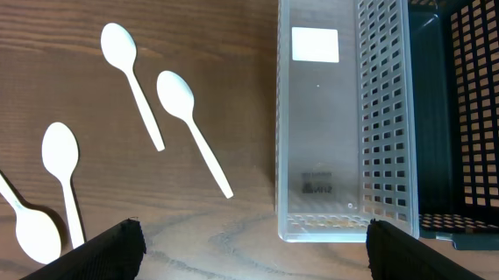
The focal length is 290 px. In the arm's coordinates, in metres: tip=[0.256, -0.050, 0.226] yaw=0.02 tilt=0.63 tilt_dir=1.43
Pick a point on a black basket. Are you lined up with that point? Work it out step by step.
Black basket: at (460, 108)
Spot straight below the gripper: (228, 197)
Gap right in the image ≈ 0.285 m
Gap up in the image ≈ 0.109 m
Image right, in the arm's axes = (cos(yaw), sin(yaw)) = (cos(0.02), sin(0.02)) = (1.000, 0.020)
Image up, in the arm's axes = (-sin(yaw), cos(yaw)) = (-0.020, 1.000)
Move = gap right · image right + gap up · image up = 0.285 · (1.000, 0.020) + 0.109 · (-0.020, 1.000) = (0.283, 0.115) m
New position = tip + move = (0.256, -0.050) + (0.283, 0.115) = (0.539, 0.065) m
Length of the move = √(0.283² + 0.115²) = 0.305 m
Lined up (within 0.02 m)? 0.305 ≥ 0.02, so no
